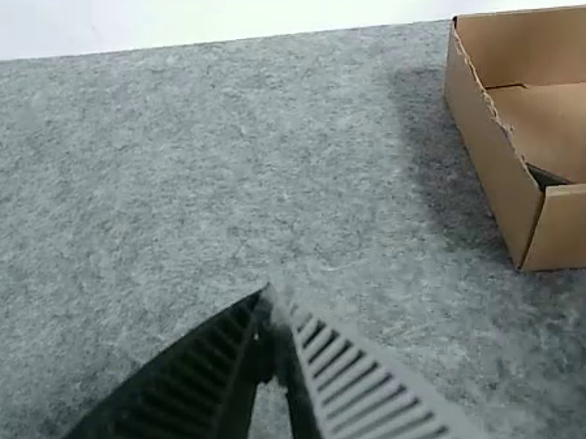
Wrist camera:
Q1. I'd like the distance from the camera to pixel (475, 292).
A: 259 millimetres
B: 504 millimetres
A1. A

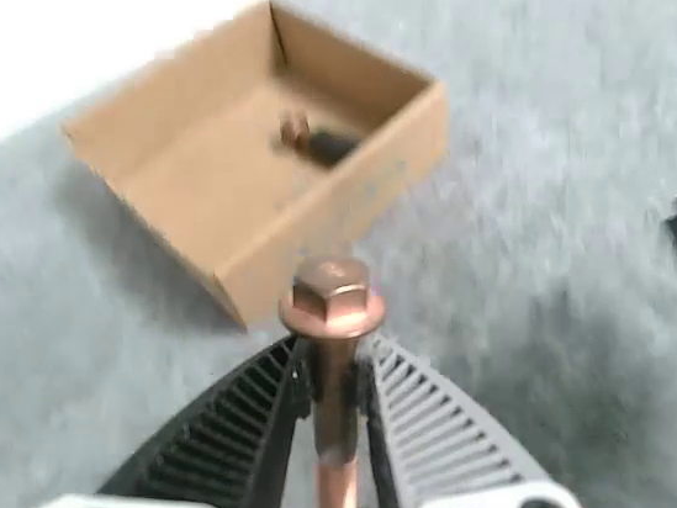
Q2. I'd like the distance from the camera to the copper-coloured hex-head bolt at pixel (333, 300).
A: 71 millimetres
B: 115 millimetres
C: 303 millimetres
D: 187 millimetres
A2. B

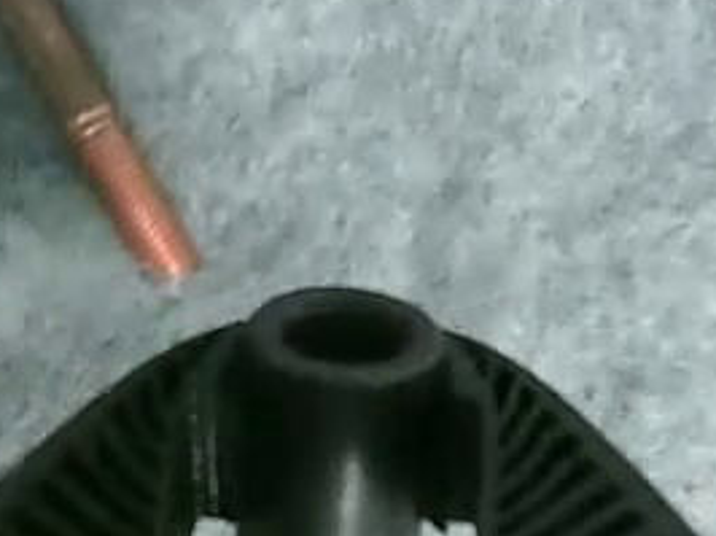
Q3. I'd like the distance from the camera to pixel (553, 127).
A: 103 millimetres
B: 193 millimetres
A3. B

